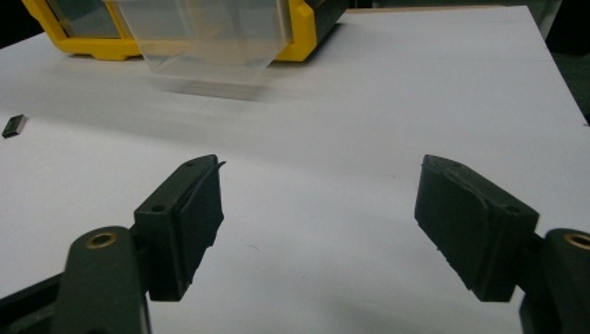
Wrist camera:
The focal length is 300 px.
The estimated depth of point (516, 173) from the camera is 6.7in.
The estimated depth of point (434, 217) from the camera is 3.7in.
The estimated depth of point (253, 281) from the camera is 5.5in.
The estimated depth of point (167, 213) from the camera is 2.7in.
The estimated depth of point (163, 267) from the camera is 2.8in.
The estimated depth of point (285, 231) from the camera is 6.3in.
